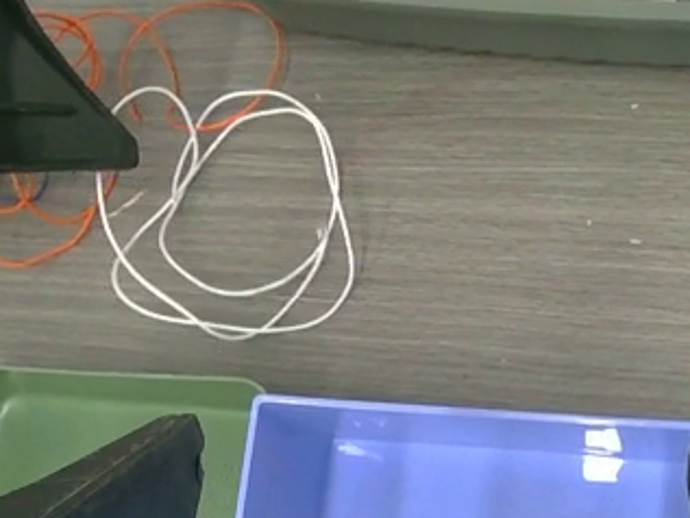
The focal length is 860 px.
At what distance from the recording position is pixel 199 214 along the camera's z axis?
0.438 meters

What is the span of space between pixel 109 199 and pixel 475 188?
7.63 inches

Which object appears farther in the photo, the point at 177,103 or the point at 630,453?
the point at 177,103

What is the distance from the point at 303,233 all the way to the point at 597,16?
16.6cm

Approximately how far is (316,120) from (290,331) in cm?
10.7

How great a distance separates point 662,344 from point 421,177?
0.444 ft

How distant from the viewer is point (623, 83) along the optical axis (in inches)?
14.86

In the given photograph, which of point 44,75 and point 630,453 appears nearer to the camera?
point 630,453

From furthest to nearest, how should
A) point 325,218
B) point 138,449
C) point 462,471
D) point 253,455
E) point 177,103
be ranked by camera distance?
point 177,103, point 325,218, point 462,471, point 253,455, point 138,449

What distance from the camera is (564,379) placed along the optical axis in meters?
0.340

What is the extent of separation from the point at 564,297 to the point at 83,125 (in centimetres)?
20.9

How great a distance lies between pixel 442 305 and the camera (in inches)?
14.65

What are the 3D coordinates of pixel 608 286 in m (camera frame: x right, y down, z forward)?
(0.110, 0.011, 0.347)

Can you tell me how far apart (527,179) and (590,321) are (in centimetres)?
7.2

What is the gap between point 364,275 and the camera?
392 millimetres

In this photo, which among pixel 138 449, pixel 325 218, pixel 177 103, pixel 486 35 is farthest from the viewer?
pixel 177 103

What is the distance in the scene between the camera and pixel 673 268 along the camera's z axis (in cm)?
33.9

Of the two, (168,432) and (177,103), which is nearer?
(168,432)

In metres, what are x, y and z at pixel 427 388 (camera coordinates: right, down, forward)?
(0.035, 0.055, 0.361)

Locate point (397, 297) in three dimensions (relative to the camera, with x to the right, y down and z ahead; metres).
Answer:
(0.024, 0.017, 0.382)

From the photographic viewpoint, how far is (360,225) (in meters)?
0.402

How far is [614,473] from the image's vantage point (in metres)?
0.315

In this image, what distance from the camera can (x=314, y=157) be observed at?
42.5 cm
